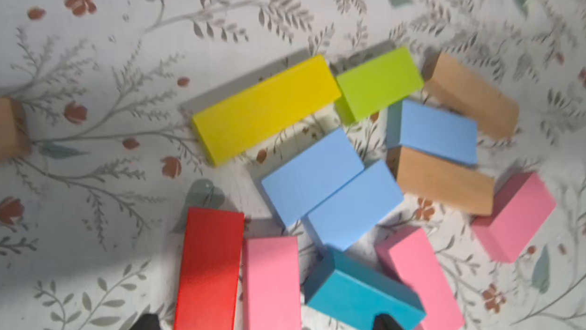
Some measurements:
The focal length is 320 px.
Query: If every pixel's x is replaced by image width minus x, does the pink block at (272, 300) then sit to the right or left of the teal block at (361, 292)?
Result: right
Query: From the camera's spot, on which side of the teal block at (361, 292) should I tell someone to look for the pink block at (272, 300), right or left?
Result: left
